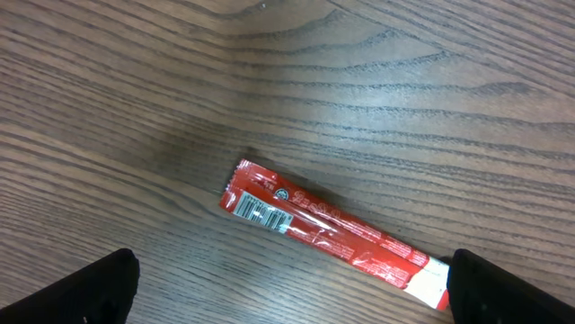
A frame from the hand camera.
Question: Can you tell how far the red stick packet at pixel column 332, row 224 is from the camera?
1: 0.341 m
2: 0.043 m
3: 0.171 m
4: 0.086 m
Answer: 3

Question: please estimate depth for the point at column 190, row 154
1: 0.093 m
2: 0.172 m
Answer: 2

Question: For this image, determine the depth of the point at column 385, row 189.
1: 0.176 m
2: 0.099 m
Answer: 1

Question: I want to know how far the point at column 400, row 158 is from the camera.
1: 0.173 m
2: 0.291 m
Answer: 1

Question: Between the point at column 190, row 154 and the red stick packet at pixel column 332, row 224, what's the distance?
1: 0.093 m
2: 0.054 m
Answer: 1

